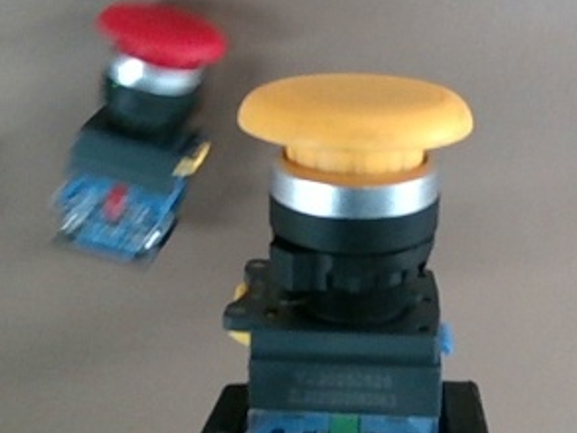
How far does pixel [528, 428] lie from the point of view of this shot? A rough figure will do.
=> The camera is 31 cm from pixel [528, 428].
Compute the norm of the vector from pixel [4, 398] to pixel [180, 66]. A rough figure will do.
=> That's roughly 16 cm.
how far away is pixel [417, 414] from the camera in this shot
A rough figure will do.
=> It's roughly 14 cm from the lens.
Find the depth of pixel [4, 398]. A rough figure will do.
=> Close to 32 cm.
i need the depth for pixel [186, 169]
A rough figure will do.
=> The camera is 26 cm from pixel [186, 169].
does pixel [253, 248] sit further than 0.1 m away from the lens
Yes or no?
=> Yes
